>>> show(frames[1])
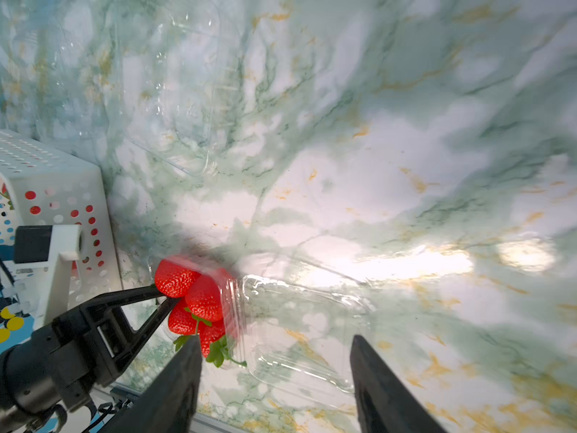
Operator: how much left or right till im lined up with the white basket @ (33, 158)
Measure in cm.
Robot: left: 25.7
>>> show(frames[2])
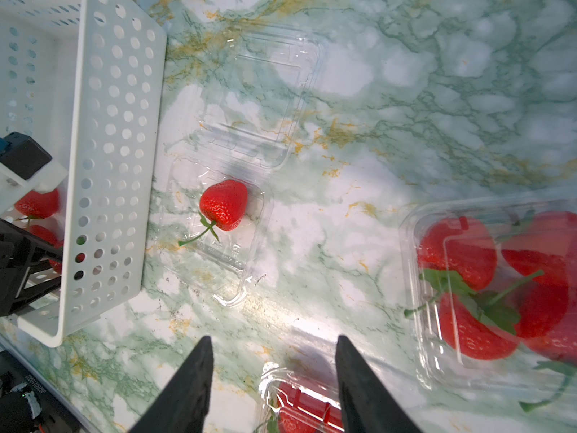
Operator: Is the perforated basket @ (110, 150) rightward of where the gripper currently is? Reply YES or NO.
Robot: NO
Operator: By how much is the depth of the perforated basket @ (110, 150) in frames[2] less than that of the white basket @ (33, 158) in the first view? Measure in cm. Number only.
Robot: 5.1
